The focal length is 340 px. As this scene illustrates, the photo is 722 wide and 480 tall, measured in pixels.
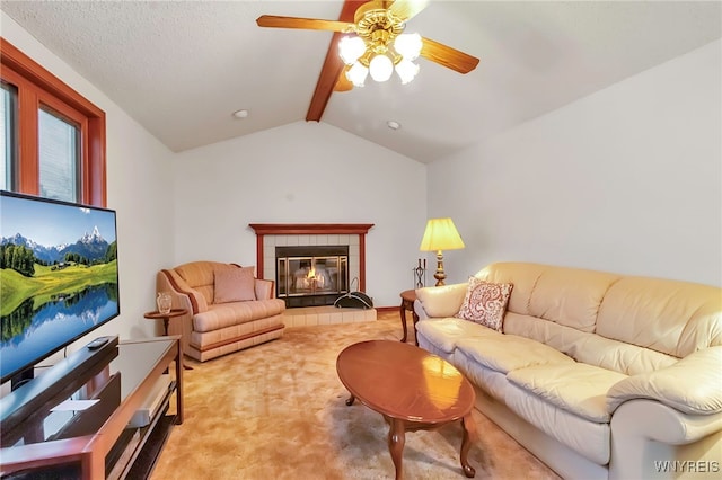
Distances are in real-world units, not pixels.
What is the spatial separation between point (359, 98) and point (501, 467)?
3.59m

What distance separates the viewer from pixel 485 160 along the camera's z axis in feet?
13.1

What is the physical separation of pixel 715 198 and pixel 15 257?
11.1 feet

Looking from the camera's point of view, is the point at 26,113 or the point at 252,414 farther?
the point at 252,414

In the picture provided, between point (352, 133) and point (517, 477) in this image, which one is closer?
point (517, 477)

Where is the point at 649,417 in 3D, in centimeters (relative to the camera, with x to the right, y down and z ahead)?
(111, 69, 133)

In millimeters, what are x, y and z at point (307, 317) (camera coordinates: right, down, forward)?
(-704, 1016, 4508)

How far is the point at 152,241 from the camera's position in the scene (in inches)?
142

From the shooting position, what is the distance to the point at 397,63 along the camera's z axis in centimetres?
191

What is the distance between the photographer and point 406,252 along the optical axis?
5.45 metres

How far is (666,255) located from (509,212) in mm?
1513

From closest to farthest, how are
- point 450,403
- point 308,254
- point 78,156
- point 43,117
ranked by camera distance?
point 450,403 → point 43,117 → point 78,156 → point 308,254

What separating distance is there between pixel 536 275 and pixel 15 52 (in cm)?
360

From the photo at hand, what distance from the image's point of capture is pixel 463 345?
243cm

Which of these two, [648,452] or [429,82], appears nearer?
[648,452]

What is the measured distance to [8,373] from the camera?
115cm

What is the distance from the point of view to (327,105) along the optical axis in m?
4.45

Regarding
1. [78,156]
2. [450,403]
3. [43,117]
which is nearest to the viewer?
[450,403]

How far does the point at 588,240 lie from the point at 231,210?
4.14m

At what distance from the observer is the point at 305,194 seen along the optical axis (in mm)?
5027

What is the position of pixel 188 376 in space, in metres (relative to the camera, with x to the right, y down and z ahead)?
(-1.47, 1.17, 2.93)

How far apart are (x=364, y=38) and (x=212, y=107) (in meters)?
2.20

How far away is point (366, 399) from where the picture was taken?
170 cm
